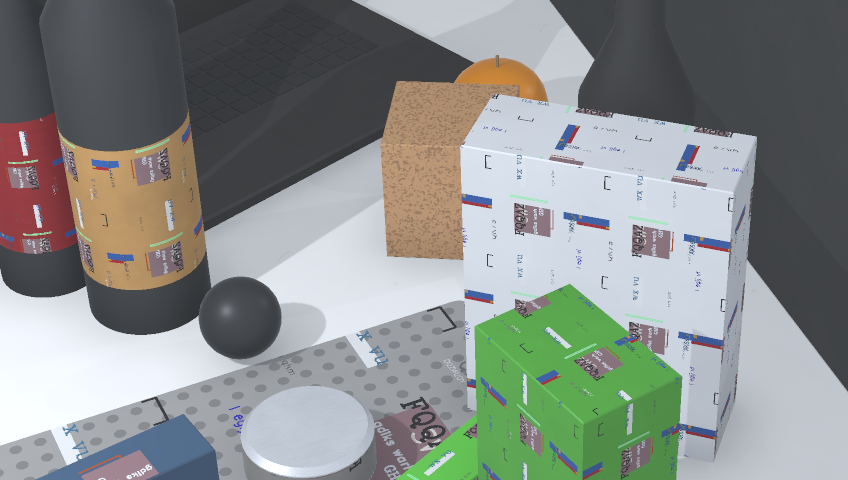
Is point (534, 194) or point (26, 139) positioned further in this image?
point (26, 139)

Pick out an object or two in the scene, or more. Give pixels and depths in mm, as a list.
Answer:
- ball (240, 317): 1260 mm
- can (309, 437): 1178 mm

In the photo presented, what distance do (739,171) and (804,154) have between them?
17.73 inches

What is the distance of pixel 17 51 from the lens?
125.0cm

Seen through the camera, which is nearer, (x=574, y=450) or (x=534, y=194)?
(x=574, y=450)

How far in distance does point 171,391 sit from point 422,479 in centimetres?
22.5

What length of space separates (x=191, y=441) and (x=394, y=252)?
17.00 inches

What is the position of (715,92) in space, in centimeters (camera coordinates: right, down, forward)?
(26.0, -13.1, 167.4)

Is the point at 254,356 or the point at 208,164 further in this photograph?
the point at 208,164

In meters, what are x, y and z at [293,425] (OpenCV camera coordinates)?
(-0.083, 0.117, 1.188)

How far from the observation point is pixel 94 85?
3.944ft

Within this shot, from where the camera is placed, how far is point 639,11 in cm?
115.3

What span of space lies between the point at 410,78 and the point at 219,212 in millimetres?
233

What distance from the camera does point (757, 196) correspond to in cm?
163.1

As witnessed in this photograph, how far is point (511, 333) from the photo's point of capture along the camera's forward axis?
1055 millimetres

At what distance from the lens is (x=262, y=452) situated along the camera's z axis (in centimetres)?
116.9

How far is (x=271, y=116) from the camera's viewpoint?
1526 mm

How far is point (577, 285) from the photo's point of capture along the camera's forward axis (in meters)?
1.152
